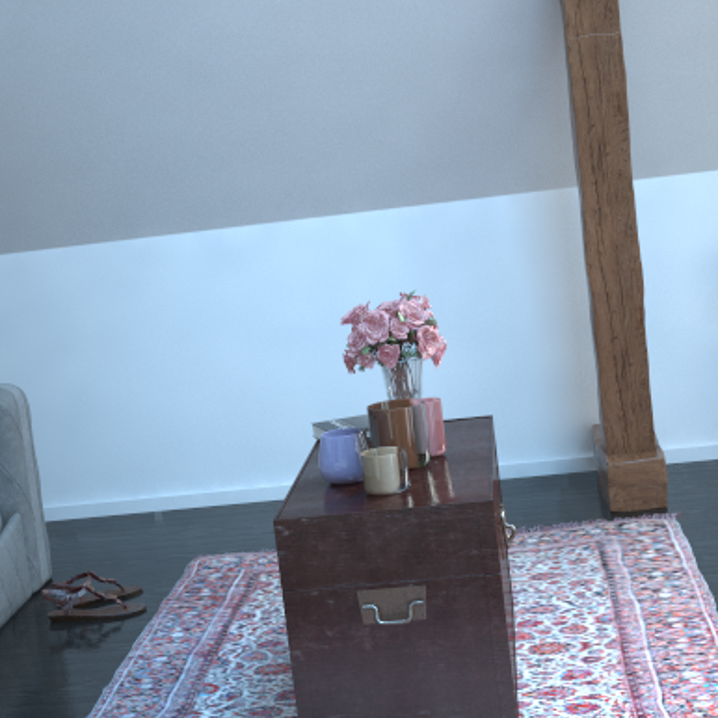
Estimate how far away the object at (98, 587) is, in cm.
464.5
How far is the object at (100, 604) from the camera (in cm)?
448.5
